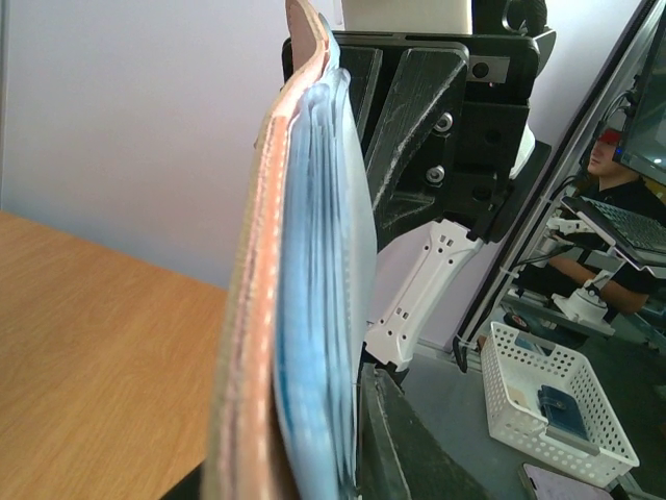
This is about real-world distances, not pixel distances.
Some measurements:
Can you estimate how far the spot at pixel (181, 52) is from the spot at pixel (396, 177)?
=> 70.4 cm
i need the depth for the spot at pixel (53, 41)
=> 69.3 cm
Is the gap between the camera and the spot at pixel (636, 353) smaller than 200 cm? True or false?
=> false
